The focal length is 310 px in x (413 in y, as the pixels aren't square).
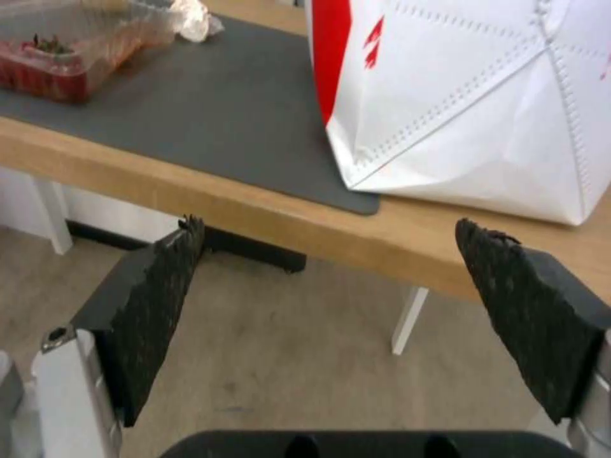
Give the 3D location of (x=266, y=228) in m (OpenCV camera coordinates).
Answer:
(-0.027, 0.000, 0.214)

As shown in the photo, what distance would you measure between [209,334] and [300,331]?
30.4 centimetres

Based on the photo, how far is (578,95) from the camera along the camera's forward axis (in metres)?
0.194

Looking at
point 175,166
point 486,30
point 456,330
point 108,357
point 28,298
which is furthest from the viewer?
point 456,330

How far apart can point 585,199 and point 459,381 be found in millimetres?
1011

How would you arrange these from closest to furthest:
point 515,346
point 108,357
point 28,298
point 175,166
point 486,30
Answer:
point 108,357, point 515,346, point 486,30, point 175,166, point 28,298

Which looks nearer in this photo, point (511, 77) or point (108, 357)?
point (108, 357)

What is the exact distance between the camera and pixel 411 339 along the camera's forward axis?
3.805ft

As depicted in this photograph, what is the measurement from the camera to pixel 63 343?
65 mm

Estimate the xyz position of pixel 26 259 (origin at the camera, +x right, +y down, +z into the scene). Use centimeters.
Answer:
(-99.5, 8.5, 109.6)

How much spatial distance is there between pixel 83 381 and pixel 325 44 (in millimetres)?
217

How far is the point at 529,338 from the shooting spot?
88 mm

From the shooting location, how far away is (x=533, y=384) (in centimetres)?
8.7

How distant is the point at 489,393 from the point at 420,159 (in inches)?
44.78

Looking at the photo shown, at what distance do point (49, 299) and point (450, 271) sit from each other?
1256 millimetres

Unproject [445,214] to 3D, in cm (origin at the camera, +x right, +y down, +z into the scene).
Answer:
(10.7, -0.8, 23.6)

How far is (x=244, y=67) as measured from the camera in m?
0.378

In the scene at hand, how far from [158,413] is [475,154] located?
0.911 metres

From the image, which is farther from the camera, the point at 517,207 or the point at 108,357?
the point at 517,207

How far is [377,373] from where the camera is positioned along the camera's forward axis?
1.044m

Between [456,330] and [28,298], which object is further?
[456,330]

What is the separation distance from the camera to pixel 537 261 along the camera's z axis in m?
0.089

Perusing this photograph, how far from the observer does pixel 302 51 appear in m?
0.468
